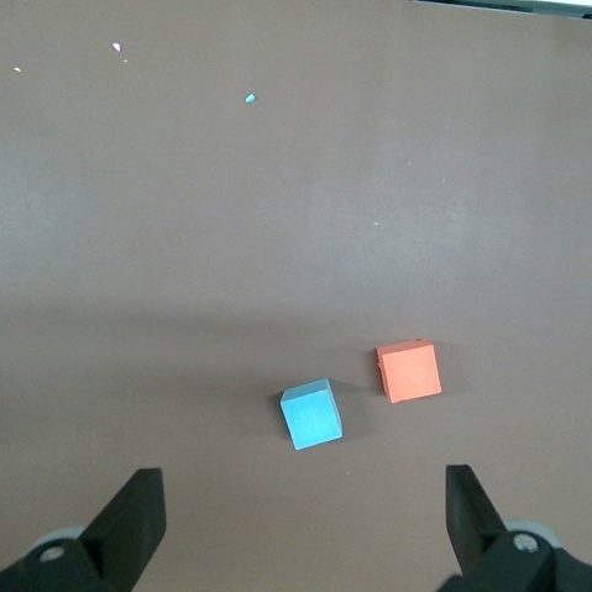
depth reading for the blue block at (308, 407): 57 cm
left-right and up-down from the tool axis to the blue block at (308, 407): left: 2 cm, then down: 11 cm
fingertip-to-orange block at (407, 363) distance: 41 cm
